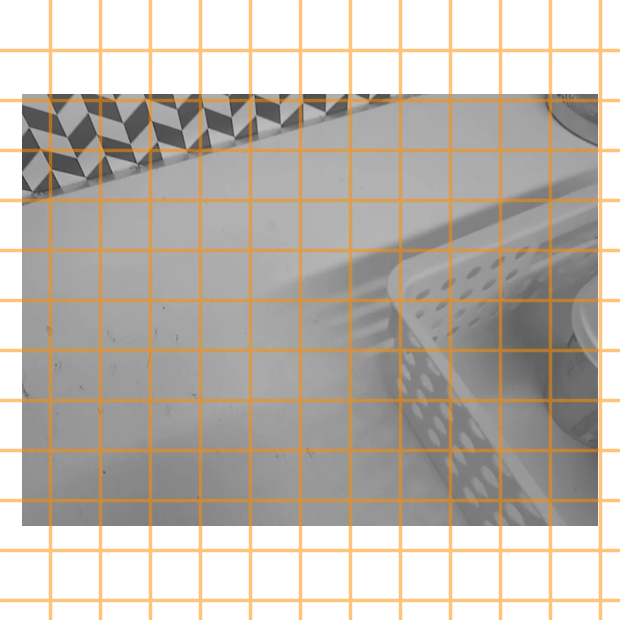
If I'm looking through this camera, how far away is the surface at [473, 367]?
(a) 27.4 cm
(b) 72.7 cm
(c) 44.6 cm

(a) 27.4 cm

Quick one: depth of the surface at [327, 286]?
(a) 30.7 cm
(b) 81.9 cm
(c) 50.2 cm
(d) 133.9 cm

(a) 30.7 cm

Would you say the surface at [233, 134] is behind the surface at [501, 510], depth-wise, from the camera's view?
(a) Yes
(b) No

(a) Yes

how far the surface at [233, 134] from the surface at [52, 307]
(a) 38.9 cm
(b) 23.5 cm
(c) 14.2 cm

(b) 23.5 cm

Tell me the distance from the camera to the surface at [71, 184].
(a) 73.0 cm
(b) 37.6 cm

(b) 37.6 cm

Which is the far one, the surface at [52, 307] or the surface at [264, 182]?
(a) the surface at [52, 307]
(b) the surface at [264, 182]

(b) the surface at [264, 182]

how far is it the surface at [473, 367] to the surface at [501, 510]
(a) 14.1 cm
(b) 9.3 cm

(b) 9.3 cm

